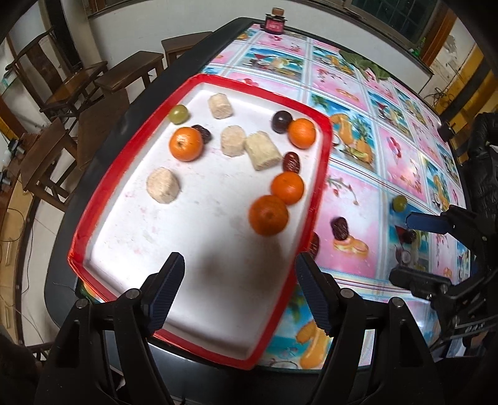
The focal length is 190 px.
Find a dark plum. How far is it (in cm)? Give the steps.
Pixel: (281, 121)
Opposite edges: (272, 116), (289, 126)
Size in pixels = sqrt((289 - 272)**2 + (126 - 116)**2) = 20 px
Actual size ~ 2.3 cm
Depth = focal length * actual size / size in pixels = 190 * 2.3 / 20 = 21.8 cm
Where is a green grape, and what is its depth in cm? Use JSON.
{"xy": [399, 202], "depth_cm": 20.0}
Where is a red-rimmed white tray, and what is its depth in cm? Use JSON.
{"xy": [320, 174], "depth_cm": 19.6}
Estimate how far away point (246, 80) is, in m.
0.277
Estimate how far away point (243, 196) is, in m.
0.197
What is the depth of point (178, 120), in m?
0.217
